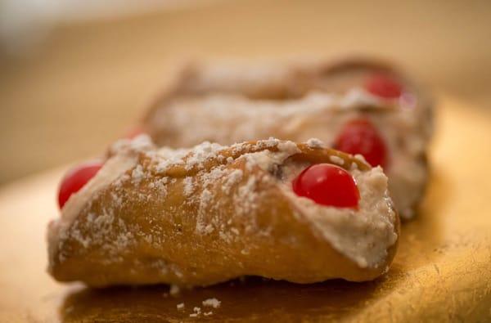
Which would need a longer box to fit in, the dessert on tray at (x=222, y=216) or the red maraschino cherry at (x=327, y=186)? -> Going with the dessert on tray.
